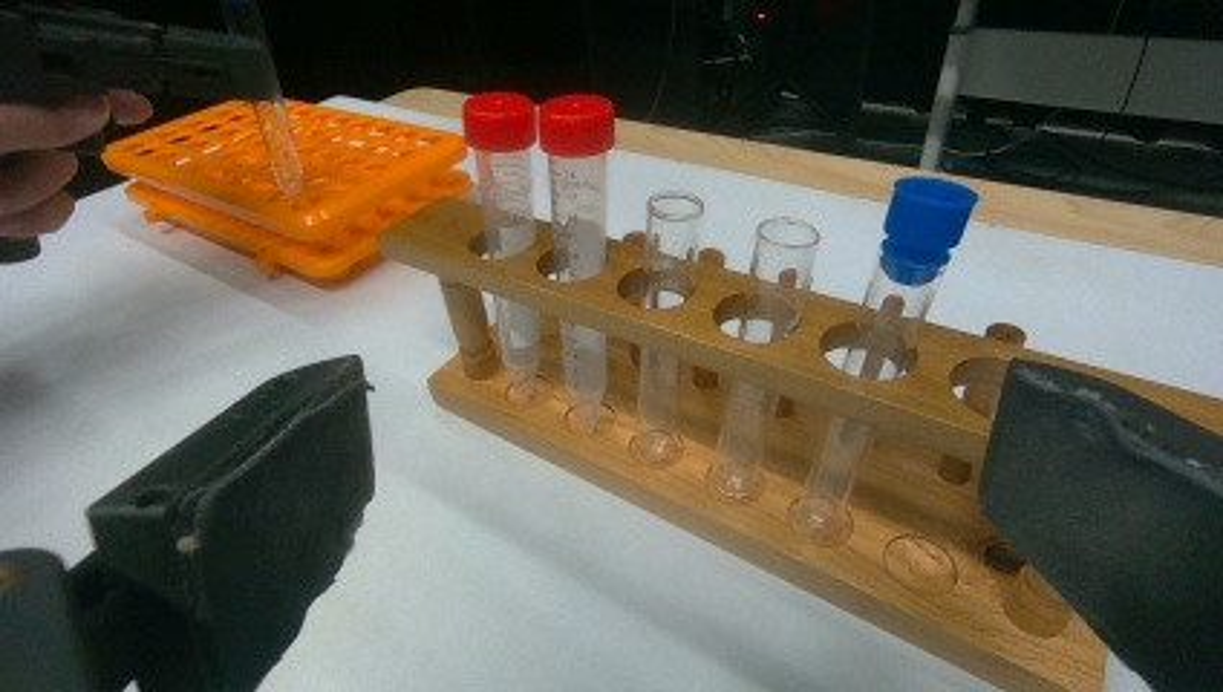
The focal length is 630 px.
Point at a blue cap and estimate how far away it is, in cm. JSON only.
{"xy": [933, 200], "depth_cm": 12.5}
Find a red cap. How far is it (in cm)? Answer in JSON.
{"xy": [575, 116], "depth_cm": 16.2}
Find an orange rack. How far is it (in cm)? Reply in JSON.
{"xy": [379, 162], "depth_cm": 37.1}
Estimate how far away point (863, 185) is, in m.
0.436
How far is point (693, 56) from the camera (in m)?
1.556
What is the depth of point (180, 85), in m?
0.267
